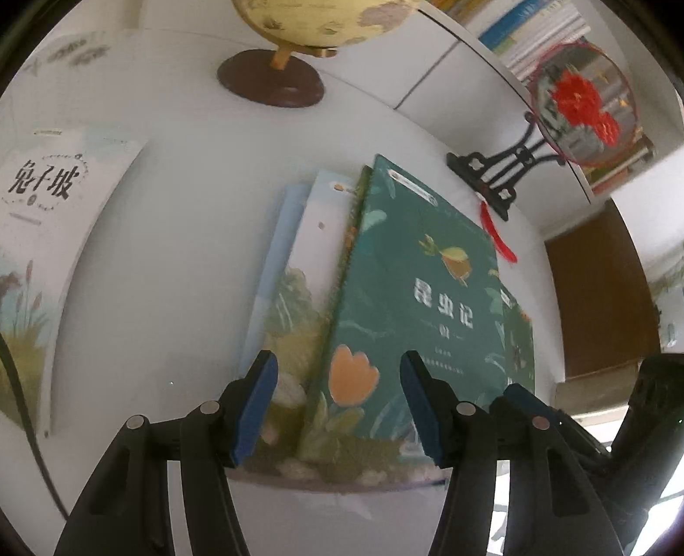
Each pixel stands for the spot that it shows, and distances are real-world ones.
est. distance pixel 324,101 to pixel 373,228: 0.220 metres
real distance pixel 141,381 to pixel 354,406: 0.122 metres
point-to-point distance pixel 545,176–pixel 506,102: 0.197 metres
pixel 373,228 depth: 0.185 metres
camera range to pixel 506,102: 0.306 metres
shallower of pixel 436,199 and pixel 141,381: Pixel 141,381
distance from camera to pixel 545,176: 0.405 metres
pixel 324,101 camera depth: 0.287 metres
